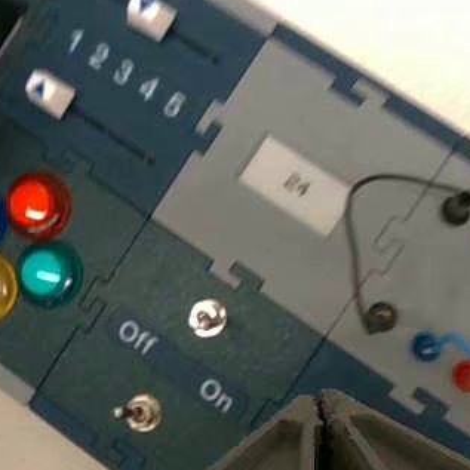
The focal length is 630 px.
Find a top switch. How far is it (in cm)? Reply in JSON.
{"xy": [149, 14], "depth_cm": 28.6}
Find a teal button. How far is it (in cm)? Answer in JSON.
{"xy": [48, 263], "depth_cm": 29.5}
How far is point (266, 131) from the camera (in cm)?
29.2
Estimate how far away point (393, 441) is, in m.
0.106
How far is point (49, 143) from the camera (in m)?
0.306
